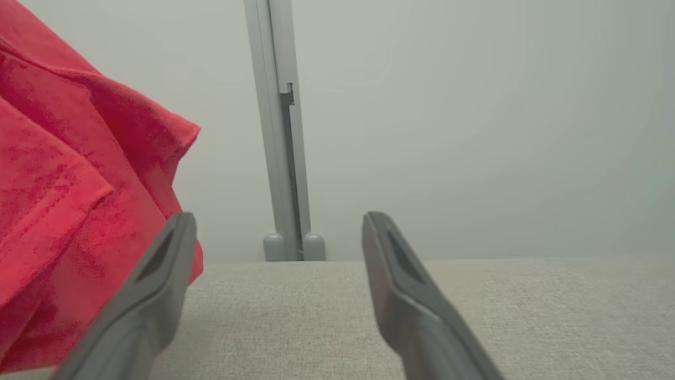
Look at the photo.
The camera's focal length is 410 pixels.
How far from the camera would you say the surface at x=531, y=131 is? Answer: 25.5in
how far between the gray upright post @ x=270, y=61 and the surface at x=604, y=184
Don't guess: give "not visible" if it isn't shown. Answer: 20.9in
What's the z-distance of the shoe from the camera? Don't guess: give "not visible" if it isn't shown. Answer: not visible
